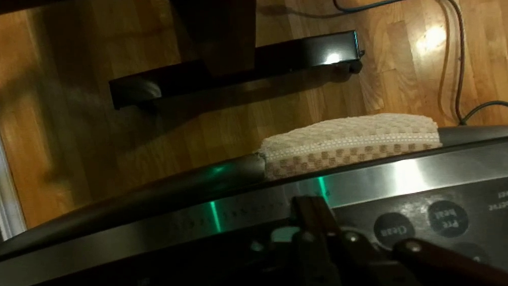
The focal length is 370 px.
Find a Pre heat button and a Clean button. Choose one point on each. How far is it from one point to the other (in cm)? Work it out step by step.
Pre heat button: at (448, 218), depth: about 17.5 cm
Clean button: at (394, 230), depth: about 17.6 cm
Offset in the image plane: about 2.6 cm
Depth offset = 17.6 - 17.5 = 0.1 cm
Straight-line distance = sqrt(offset in the image plane^2 + depth offset^2) = sqrt(2.6^2 + 0.1^2) = 2.6 cm
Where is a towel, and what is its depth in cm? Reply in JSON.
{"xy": [352, 144], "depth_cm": 32.3}
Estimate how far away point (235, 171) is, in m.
0.324
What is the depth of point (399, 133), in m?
0.323
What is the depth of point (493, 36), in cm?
98.8
